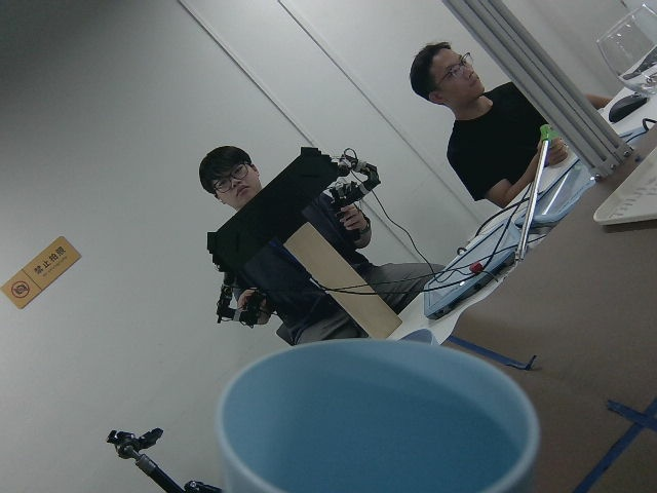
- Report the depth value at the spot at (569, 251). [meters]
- The spot at (569, 251) sits 0.676 m from the camera.
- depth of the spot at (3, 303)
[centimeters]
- Relative to the camera, the spot at (3, 303) sits at a depth of 244.3 cm.
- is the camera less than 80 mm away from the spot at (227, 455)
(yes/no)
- No
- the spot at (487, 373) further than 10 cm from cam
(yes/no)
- Yes
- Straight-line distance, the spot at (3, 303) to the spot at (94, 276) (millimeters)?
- The estimated distance from the spot at (94, 276) to the spot at (3, 303) is 467 mm.
